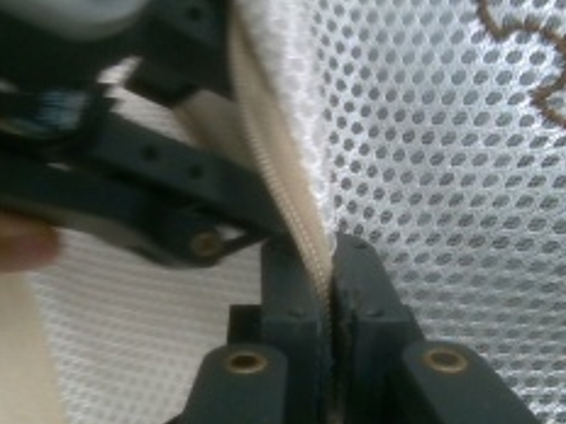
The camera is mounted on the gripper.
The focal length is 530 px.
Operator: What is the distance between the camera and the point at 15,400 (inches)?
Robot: ~6.7 in.
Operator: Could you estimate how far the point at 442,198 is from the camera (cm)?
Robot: ~12.0 cm.
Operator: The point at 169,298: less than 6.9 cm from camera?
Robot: No.
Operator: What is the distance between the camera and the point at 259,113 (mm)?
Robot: ~91 mm.
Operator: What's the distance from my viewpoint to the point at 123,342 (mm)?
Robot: ~167 mm.
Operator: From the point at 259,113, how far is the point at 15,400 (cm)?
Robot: ~14.1 cm.
